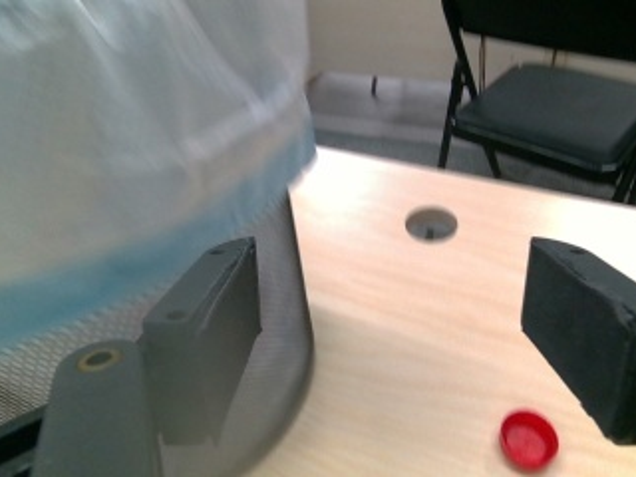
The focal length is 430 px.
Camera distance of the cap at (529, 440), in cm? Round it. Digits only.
25

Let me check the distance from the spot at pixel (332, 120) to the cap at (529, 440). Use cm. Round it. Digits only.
188

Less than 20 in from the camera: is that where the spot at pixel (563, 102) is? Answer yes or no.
No

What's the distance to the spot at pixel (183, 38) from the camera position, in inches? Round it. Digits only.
4

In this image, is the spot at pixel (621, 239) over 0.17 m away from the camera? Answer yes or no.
Yes

